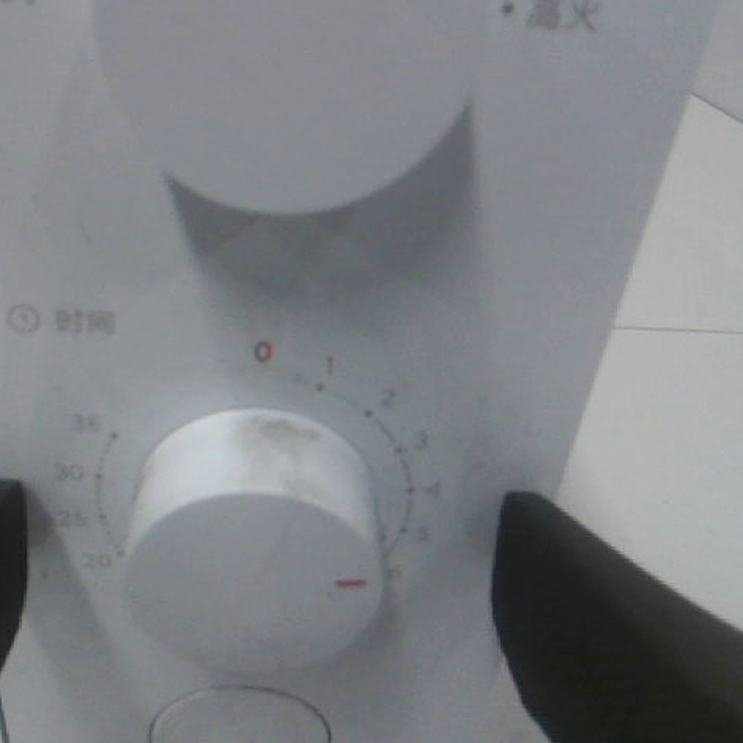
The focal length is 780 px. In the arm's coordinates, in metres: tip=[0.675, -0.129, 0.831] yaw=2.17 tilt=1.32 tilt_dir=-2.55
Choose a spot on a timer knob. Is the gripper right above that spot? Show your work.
Timer knob: at (255, 558)
Going straight down, the gripper lands at: (271, 537)
Offset right in the picture ≈ -0.003 m
Offset up in the picture ≈ -0.012 m
Picture right, in the arm's axes = (cos(yaw), sin(yaw)) = (cos(2.17), sin(2.17)) = (-0.564, 0.826)
Picture up, in the arm's axes = (-sin(yaw), cos(yaw)) = (-0.826, -0.564)
Move = offset right × picture right + offset up × picture up = -0.003 × (-0.564, 0.826) + (-0.012) × (-0.826, -0.564) = (0.012, 0.004) m
New position = tip + move = (0.675, -0.129) + (0.012, 0.004) = (0.687, -0.125) m
Distance to move = √(0.012² + 0.004²) = 0.013 m
Lined up (within 0.02 m)? 0.013 < 0.02, so yes
